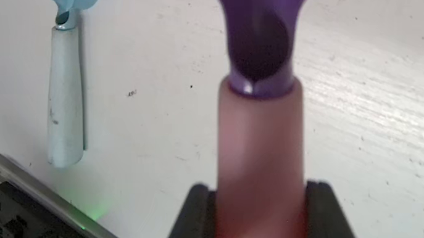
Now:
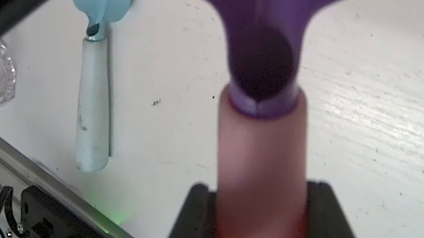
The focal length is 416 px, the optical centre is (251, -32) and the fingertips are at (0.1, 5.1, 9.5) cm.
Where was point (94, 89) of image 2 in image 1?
[66, 80]
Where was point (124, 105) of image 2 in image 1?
[98, 97]
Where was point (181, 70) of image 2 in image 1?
[157, 59]
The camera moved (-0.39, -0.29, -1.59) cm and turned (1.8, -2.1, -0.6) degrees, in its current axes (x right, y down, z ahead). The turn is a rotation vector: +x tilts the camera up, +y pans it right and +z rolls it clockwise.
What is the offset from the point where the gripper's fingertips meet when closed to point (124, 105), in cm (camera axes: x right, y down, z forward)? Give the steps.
Match in image 1: (98, 97)
Lens distortion: small
Corrected for the turn = (98, 97) rotated by (-1.8, 2.1, 0.6) degrees = (112, 108)
Shift in x = 112 - 124 = -12 px
Pixels from centre = 112 - 251 = -139 px
Depth = (focal length * move right - pixels from centre * move ahead) / shift = (416 * (-0.39) - (-139) * (-1.59)) / (-12) = (-162.24 - 221.01) / (-12) = -383.25 / (-12) = 31.9 cm
Right of the camera: about -9.8 cm
Down from the camera: about 9.8 cm
Offset = (right, down, depth) - fingertips = (-9.8, 9.8, 31.9) - (0.1, 5.1, 9.5) = (-9.9, 4.7, 22.4) cm
Is that point where the fingertips would close? no
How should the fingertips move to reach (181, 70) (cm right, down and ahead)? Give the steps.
Match in image 1: (157, 59)
Lens distortion: small
Corrected for the turn = (157, 59) rotated by (-1.8, 2.1, 0.6) degrees = (171, 71)
Shift in x = 171 - 181 = -10 px
Pixels from centre = 171 - 251 = -80 px
Depth = (focal length * move right - pixels from centre * move ahead) / shift = (416 * (-0.39) - (-80) * (-1.59)) / (-10) = (-162.24 - 127.2) / (-10) = -289.44 / (-10) = 28.9 cm
Right of the camera: about -4.9 cm
Down from the camera: about 6.6 cm
Offset = (right, down, depth) - fingertips = (-4.9, 6.6, 28.9) - (0.1, 5.1, 9.5) = (-5.0, 1.5, 19.4) cm
Is that point where the fingertips would close? no
